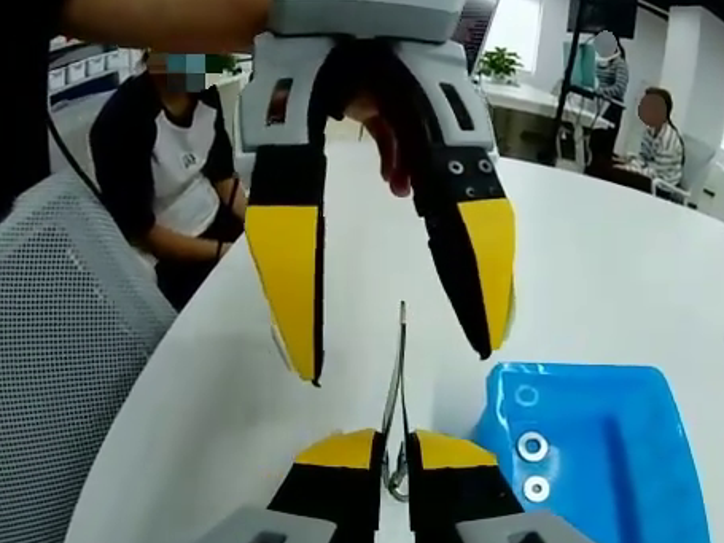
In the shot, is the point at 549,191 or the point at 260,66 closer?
the point at 260,66

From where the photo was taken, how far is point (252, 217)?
93 mm

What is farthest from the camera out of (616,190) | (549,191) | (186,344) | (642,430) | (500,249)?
(616,190)

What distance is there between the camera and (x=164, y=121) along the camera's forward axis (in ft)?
1.890

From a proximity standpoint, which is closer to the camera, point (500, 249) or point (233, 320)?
point (500, 249)

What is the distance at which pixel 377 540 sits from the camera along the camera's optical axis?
0.427 feet

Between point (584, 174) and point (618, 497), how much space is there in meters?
2.162

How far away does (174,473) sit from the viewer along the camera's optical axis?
152mm

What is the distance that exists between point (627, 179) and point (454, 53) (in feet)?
6.734

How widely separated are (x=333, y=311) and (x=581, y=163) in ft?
7.191

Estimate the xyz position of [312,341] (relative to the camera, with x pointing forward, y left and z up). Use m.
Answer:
(0.089, 0.014, -0.019)

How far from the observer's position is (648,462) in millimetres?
120

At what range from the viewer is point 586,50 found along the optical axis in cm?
113.0

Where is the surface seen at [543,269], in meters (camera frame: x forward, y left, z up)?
(0.309, -0.185, 0.003)

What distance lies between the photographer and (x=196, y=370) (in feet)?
0.704

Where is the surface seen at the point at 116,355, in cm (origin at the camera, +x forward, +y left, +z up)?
(21.2, 20.0, -6.5)

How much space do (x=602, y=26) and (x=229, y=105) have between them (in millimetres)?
3038

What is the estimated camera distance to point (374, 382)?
211mm

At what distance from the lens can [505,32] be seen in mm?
2914

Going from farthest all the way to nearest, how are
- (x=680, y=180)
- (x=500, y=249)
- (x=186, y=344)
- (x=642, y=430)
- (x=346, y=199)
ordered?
(x=680, y=180), (x=346, y=199), (x=186, y=344), (x=642, y=430), (x=500, y=249)

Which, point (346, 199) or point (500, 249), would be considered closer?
point (500, 249)

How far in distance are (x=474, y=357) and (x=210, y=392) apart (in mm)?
187

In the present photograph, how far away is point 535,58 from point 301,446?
4.321 metres
